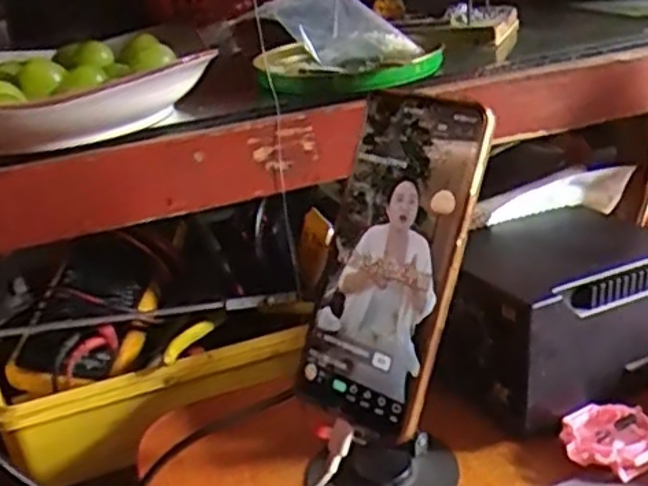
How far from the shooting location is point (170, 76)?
1.406 ft

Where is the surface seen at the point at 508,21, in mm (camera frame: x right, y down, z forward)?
(150, -180, 630)

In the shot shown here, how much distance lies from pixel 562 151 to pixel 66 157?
517 mm

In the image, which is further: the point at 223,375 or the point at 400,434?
the point at 223,375

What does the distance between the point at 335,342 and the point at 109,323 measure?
0.223 meters

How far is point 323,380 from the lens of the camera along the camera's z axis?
406 mm

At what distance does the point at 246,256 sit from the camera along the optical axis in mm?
665

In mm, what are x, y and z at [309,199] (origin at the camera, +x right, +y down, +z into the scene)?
(-10, -31, 565)

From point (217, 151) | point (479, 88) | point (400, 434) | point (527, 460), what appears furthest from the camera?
point (479, 88)

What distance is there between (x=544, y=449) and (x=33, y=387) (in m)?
0.361

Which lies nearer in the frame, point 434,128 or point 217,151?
point 434,128

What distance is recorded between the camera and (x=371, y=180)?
401mm

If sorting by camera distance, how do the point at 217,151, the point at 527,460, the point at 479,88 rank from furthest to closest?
1. the point at 479,88
2. the point at 217,151
3. the point at 527,460

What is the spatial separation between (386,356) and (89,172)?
0.674ft

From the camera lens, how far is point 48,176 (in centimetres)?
44.9

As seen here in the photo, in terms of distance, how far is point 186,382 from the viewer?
0.540m

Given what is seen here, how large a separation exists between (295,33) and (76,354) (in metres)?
0.283

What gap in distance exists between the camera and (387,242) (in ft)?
1.271

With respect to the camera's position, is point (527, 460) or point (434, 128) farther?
point (527, 460)

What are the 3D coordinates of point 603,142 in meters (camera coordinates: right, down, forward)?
(0.290, -0.105, 0.799)

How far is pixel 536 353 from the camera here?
41.3cm

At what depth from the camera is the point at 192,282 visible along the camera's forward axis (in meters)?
0.664

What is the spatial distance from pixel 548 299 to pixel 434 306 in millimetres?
80
